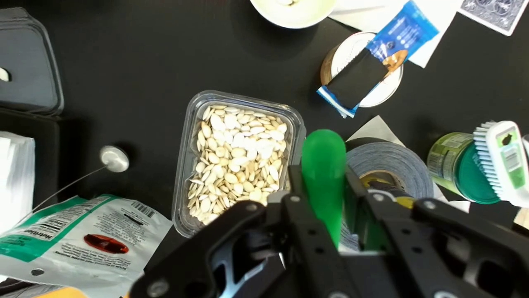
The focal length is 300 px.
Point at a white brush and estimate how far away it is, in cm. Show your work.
Position in the image: (496, 137)
Endpoints: (493, 121), (513, 204)
Size in the image = √((513 - 493)² + (204 - 121)²) = 85 px
Actual size ≈ 10.3 cm
Depth = focal length × actual size / size in the image = 300 × 10.3 / 85 = 36.4 cm
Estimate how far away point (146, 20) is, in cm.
39.2
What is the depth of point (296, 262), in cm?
9.1
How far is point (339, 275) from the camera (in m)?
0.076
